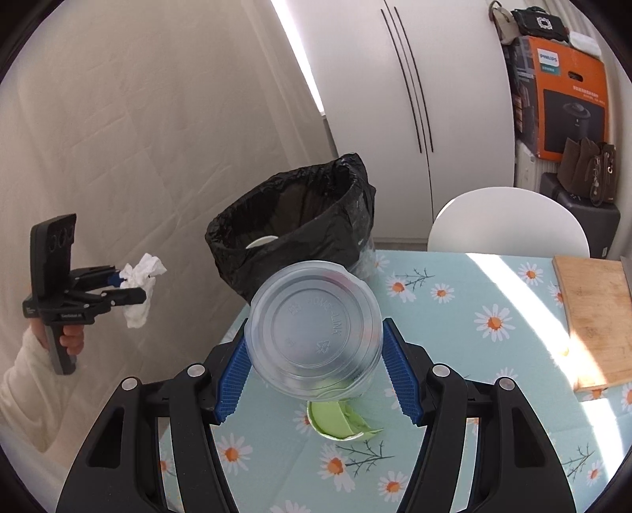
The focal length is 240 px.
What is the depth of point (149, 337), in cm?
46.3
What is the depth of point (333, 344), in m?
0.089
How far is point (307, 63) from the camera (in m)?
0.942
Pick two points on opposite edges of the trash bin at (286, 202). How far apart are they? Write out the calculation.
Physical size ≈ 22.5 cm
Edges: (214, 256), (373, 212)
Size in the image = √((373 - 214)² + (256 - 212)²) = 165 px
